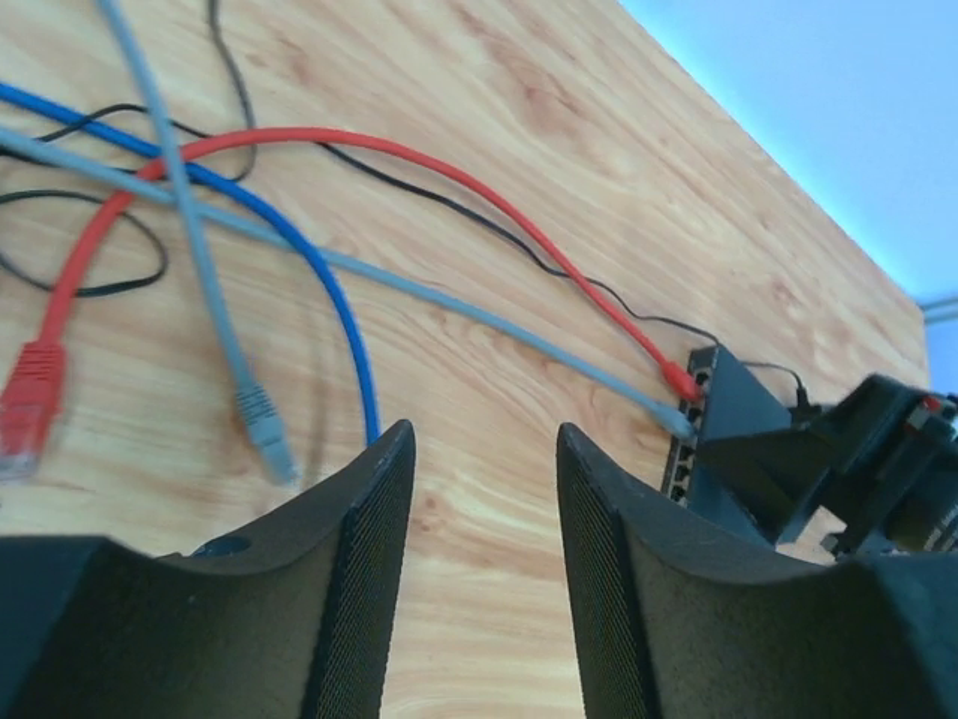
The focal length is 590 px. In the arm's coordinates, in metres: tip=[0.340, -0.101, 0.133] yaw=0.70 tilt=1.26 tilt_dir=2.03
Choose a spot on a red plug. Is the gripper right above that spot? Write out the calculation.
Red plug: at (35, 382)
Where the gripper would land: (310, 484)
Error right in the image ≈ -0.099 m
Error up in the image ≈ 0.024 m
Image right, in the arm's axes = (cos(yaw), sin(yaw)) = (cos(0.70), sin(0.70)) = (0.765, 0.644)
Image up, in the arm's axes = (-sin(yaw), cos(yaw)) = (-0.644, 0.765)
Move = error right × image right + error up × image up = -0.099 × (0.765, 0.644) + 0.024 × (-0.644, 0.765) = (-0.091, -0.045) m
Goal = tip + move = (0.340, -0.101) + (-0.091, -0.045) = (0.249, -0.146) m
Distance to move = √((-0.091)² + (-0.045)²) = 0.102 m
Lined up (within 0.02 m)? 0.102 ≥ 0.02, so no
